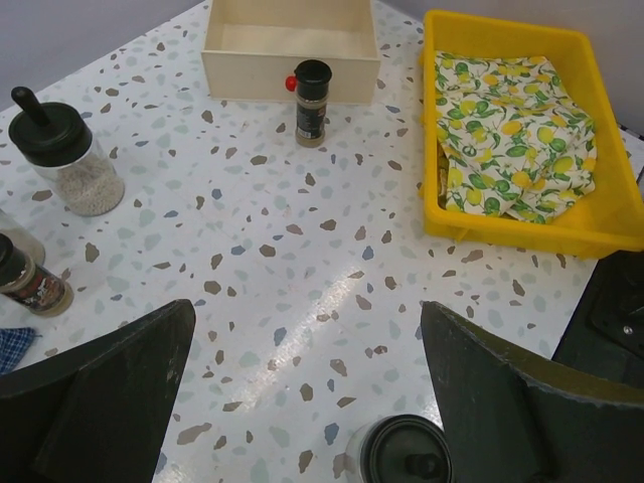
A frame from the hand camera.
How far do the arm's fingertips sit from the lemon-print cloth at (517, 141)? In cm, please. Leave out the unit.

43.3

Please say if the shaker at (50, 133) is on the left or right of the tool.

left

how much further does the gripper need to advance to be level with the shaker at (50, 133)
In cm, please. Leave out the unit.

23.4

